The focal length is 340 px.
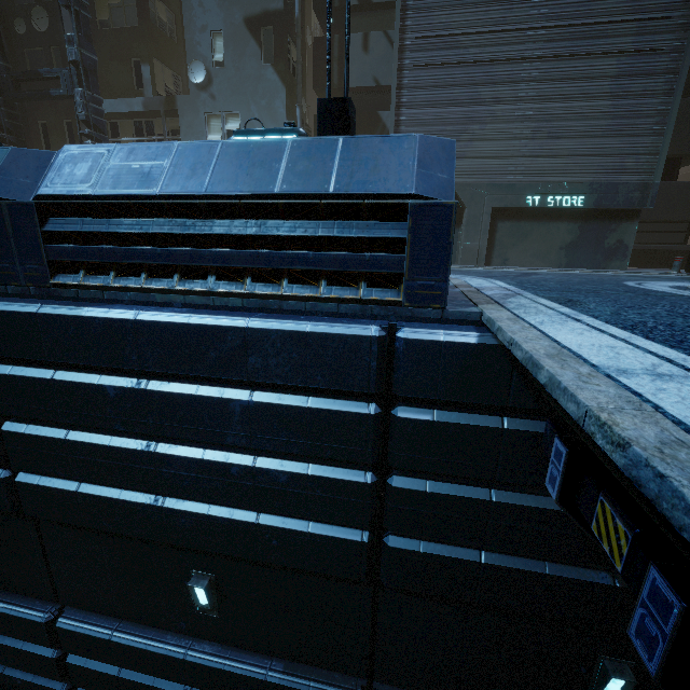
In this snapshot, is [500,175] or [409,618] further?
[500,175]

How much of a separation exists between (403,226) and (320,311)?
1383mm

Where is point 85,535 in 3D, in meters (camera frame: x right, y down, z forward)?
(-4.45, 3.27, 5.93)

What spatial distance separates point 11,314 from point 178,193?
287cm

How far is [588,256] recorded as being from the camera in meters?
13.1

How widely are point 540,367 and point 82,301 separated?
5.73m

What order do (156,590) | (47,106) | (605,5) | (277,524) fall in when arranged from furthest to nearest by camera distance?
(47,106) > (605,5) > (156,590) > (277,524)

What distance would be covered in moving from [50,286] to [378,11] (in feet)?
58.7

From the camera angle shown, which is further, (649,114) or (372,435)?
(649,114)

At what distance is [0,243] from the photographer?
492 cm

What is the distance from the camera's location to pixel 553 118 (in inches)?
472

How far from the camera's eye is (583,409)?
1.58m

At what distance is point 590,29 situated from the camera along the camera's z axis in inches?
441

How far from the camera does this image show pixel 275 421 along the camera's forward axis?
4.34 metres

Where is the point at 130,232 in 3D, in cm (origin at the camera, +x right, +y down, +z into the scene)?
(-284, -150, 458)

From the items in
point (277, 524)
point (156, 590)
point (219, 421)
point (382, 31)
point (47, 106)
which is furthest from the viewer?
point (47, 106)

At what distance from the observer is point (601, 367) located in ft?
7.31

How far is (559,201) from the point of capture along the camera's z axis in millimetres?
12617

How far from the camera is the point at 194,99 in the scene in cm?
1550

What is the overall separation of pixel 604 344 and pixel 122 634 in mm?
8781

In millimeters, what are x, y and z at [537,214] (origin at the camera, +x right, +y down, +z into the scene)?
(7291, -4963, 13070)

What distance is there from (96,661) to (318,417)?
7.29m

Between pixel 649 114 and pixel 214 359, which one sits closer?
pixel 214 359
